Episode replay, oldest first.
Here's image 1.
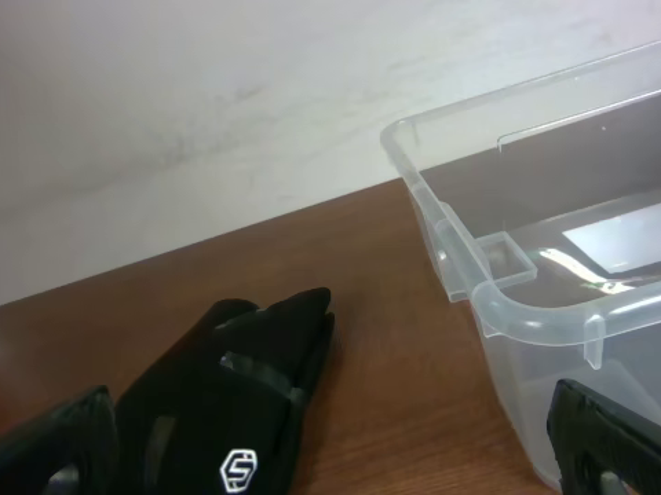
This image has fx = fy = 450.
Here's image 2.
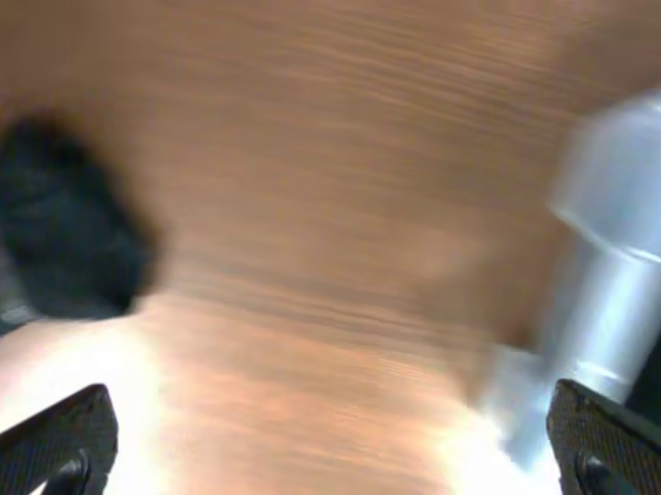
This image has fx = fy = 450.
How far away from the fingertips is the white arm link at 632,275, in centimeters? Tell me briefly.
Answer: My estimate: 29.8 cm.
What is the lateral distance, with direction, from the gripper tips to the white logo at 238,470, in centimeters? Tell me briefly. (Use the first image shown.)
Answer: Something like 5.3 cm left.
